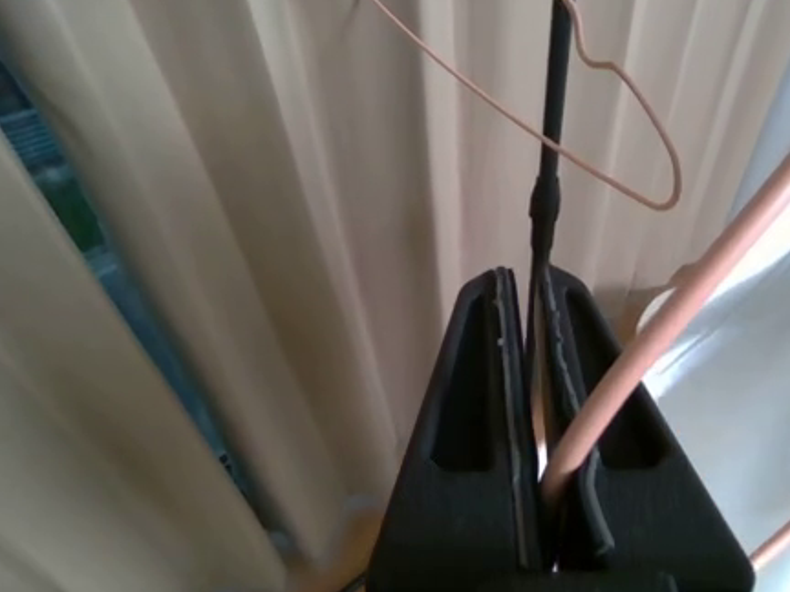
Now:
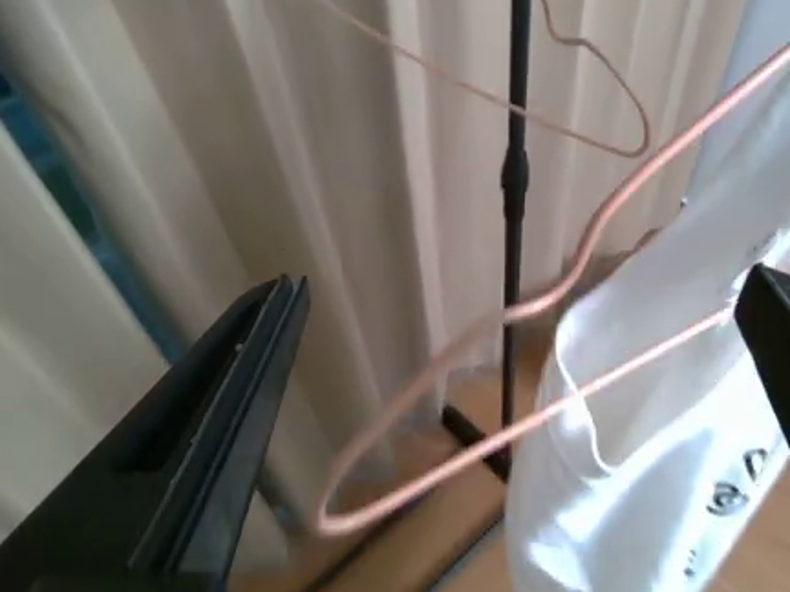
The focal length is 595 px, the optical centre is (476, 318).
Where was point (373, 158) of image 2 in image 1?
[397, 179]
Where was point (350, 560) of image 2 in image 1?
[347, 591]
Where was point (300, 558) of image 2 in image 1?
[300, 585]
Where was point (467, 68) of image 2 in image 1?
[500, 91]
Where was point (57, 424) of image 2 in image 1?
[49, 440]
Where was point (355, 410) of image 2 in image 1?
[365, 437]
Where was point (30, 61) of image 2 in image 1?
[37, 62]
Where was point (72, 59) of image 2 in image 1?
[81, 62]
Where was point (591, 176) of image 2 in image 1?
[624, 208]
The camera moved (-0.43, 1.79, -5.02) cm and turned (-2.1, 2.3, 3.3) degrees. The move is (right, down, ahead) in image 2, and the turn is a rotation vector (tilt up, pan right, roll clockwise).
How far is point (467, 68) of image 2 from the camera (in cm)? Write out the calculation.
Match in image 1: (500, 91)
Lens distortion: small
With the camera's turn undone = (500, 91) rotated by (2.1, -2.3, -3.3) degrees = (462, 65)
Shift in x = 462 − 467 = -5 px, too small to triangulate
Depth ≈ 89.2 cm
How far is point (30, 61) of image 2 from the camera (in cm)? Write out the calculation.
Match in image 1: (37, 62)
Lens distortion: small
With the camera's turn undone = (37, 62) rotated by (2.1, -2.3, -3.3) degrees = (-24, 55)
Shift in x = -24 − 30 = -54 px
Pixels from centre = -24 − 476 = -500 px
Depth = (focal length × move right − pixels from centre × move ahead) ÷ shift = (595 × (-0.43) − (-500) × (-5.02)) ÷ (-54) = (-255.85 − 2510) ÷ (-54) = -2765.85 ÷ (-54) = 51.2 cm
